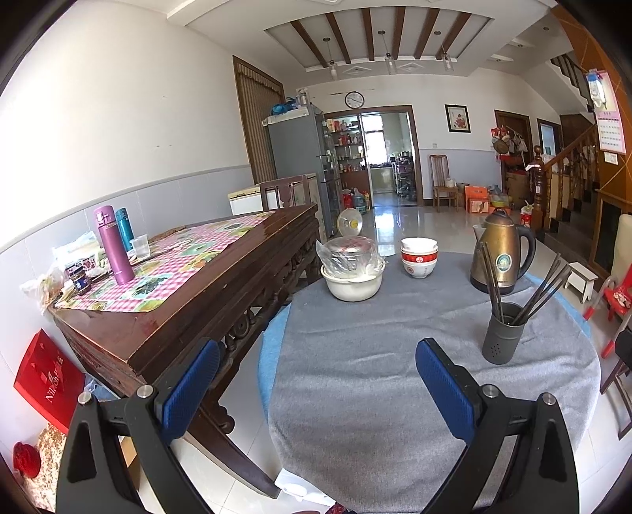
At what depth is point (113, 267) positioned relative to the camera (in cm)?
49.8

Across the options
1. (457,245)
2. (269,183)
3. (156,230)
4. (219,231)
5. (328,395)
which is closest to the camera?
(328,395)

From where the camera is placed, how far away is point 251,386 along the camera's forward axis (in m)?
1.159

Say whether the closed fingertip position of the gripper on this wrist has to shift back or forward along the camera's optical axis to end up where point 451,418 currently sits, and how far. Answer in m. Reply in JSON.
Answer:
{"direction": "back", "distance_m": 0.061}

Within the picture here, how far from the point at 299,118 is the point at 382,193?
2.737 meters

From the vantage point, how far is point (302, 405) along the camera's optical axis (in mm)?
377

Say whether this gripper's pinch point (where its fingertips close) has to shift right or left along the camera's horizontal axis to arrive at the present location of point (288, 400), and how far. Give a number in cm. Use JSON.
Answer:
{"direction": "left", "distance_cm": 4.8}

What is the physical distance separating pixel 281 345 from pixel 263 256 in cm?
23.8

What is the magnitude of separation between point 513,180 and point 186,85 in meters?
5.203

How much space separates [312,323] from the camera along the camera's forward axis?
59.7 centimetres

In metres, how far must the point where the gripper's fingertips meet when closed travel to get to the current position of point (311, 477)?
0.276

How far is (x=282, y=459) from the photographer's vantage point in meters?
0.289

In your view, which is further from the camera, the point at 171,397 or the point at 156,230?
the point at 156,230

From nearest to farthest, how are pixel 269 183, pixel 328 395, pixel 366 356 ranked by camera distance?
pixel 328 395, pixel 366 356, pixel 269 183

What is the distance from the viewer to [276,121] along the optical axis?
2640mm

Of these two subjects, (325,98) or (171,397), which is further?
(325,98)

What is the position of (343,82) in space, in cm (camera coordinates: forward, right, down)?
(357.3, 53.1, -361.2)

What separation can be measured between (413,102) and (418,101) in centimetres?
10.5

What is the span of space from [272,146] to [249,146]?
54.5cm

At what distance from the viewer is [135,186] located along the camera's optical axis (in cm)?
109.4

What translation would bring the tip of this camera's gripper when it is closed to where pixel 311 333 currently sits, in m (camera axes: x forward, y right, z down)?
(0.429, -0.008, 0.111)

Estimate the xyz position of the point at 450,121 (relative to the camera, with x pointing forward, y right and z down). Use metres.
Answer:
(3.427, 2.566, -2.845)

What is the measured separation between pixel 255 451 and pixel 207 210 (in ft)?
5.602

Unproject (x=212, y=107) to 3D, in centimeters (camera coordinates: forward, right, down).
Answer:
(170.6, -93.8, -150.0)

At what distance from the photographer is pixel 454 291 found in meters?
0.602

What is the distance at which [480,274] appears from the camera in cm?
56.9

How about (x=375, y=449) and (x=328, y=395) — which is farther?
(x=328, y=395)
